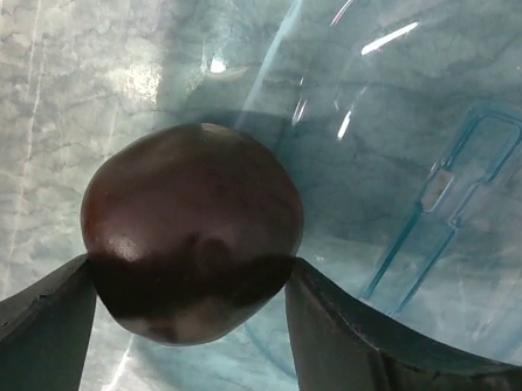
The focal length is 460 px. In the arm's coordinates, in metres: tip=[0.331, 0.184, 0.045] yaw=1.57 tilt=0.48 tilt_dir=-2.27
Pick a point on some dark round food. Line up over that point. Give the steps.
Dark round food: pixel (192, 212)
Going straight down, the gripper lands at: (189, 266)
Offset right in the picture ≈ 0.008 m
Offset up in the picture ≈ 0.031 m
Picture right, in the arm's axes = (cos(yaw), sin(yaw)) = (cos(1.57), sin(1.57)) = (0.001, 1.000)
Picture up, in the arm's axes = (-sin(yaw), cos(yaw)) = (-1.000, 0.001)
Move = offset right · picture right + offset up · picture up = 0.008 · (0.001, 1.000) + 0.031 · (-1.000, 0.001) = (-0.031, 0.008) m
Goal = tip + move = (0.331, 0.184) + (-0.031, 0.008) = (0.300, 0.192) m
Distance to move = √((-0.031)² + 0.008²) = 0.032 m
Lined up to begin with (within 0.02 m)? 0.032 ≥ 0.02, so no
